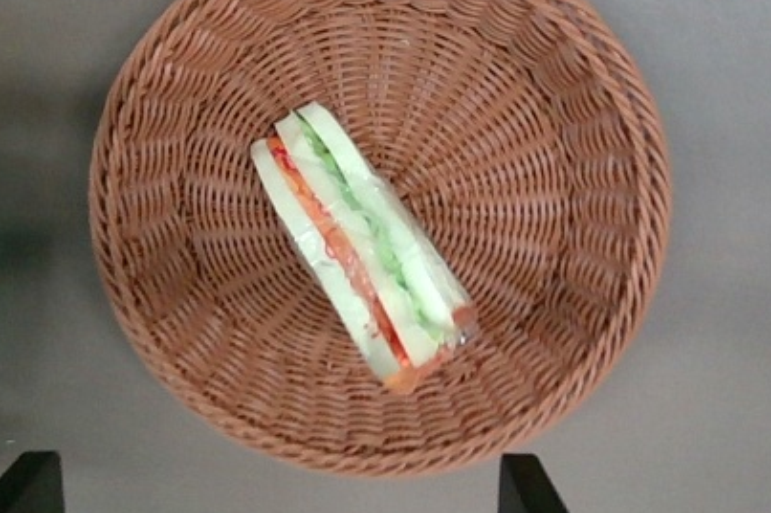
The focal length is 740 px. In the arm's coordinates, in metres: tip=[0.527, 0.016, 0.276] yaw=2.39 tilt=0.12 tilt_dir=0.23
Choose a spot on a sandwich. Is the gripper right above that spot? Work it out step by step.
Sandwich: pixel (364, 245)
Where the gripper would land: (340, 229)
Error right in the image ≈ 0.012 m
Error up in the image ≈ -0.005 m
Image right, in the arm's axes = (cos(yaw), sin(yaw)) = (cos(2.39), sin(2.39)) = (-0.731, 0.683)
Image up, in the arm's axes = (-sin(yaw), cos(yaw)) = (-0.683, -0.731)
Move = error right × image right + error up × image up = 0.012 × (-0.731, 0.683) + (-0.005) × (-0.683, -0.731) = (-0.005, 0.012) m
Target = tip + move = (0.527, 0.016) + (-0.005, 0.012) = (0.522, 0.028) m
Distance to move = √((-0.005)² + 0.012²) = 0.013 m
Lined up (within 0.02 m)? 0.013 < 0.02, so yes
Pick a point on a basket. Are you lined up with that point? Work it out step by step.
Basket: pixel (546, 102)
Where the gripper would land: (340, 229)
Error right in the image ≈ 0.106 m
Error up in the image ≈ 0.051 m
Image right, in the arm's axes = (cos(yaw), sin(yaw)) = (cos(2.39), sin(2.39)) = (-0.731, 0.683)
Image up, in the arm's axes = (-sin(yaw), cos(yaw)) = (-0.683, -0.731)
Move = error right × image right + error up × image up = 0.106 × (-0.731, 0.683) + 0.051 × (-0.683, -0.731) = (-0.112, 0.035) m
Target = tip + move = (0.527, 0.016) + (-0.112, 0.035) = (0.415, 0.051) m
Distance to move = √((-0.112)² + 0.035²) = 0.117 m
Lined up (within 0.02 m)? 0.117 ≥ 0.02, so no
